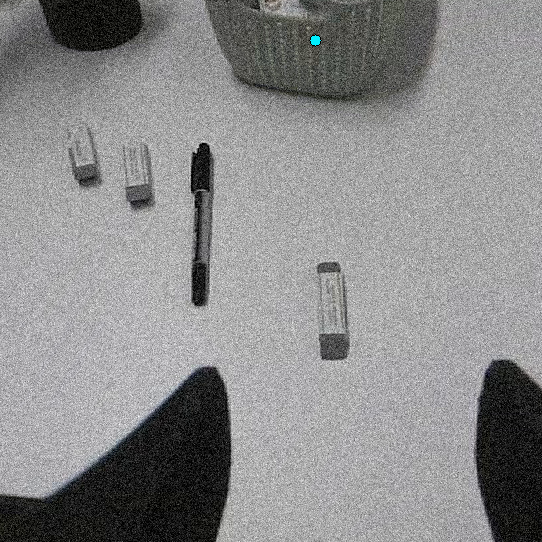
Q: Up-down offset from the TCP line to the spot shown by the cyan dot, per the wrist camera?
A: 32 mm up
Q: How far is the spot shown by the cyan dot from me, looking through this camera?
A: About 473 mm
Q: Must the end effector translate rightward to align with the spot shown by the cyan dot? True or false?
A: False
